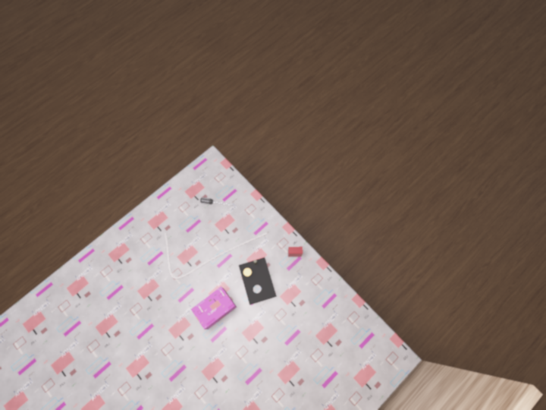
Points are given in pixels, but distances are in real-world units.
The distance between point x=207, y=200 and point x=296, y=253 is 34.0 centimeters.
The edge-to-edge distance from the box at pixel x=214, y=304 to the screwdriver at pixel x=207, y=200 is 26.6 centimeters.
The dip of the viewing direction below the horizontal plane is 72 deg.
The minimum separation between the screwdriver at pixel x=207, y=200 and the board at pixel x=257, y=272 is 19.2 centimeters.
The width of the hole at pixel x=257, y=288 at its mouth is 2.5 centimeters.
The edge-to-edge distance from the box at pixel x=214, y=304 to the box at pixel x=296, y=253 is 21.7 centimeters.
